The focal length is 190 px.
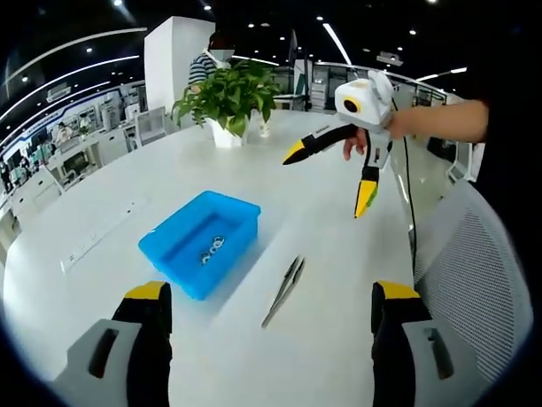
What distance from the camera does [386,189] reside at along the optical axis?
0.44 metres

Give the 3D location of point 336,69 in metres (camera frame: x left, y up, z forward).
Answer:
(-2.055, 4.128, 4.429)

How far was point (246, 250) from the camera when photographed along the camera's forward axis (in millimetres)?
286

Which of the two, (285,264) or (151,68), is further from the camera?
(151,68)

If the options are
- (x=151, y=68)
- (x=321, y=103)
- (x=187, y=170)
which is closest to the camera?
(x=187, y=170)

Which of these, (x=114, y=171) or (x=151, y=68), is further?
(x=151, y=68)

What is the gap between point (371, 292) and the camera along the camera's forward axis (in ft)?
0.70

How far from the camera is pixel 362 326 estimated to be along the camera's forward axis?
0.17 m

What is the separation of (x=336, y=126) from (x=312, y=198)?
0.18 meters

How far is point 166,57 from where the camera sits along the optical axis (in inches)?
78.45

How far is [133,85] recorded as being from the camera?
3519mm

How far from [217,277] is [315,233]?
0.18 metres

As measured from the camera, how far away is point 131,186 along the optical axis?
0.46 metres

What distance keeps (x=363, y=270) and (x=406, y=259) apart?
0.316 ft

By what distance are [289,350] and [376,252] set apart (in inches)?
8.32

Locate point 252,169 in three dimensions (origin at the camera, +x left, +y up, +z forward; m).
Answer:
(0.052, 0.096, 0.527)

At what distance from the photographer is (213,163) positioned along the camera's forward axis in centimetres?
56.9

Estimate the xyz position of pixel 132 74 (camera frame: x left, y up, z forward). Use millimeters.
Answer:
(3991, 3681, 3255)

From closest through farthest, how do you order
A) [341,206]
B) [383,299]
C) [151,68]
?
[383,299] → [341,206] → [151,68]

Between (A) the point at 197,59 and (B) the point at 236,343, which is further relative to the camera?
(A) the point at 197,59

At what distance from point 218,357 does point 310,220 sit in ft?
0.90

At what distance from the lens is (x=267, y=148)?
0.68 metres

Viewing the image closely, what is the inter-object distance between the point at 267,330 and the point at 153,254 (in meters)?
0.20
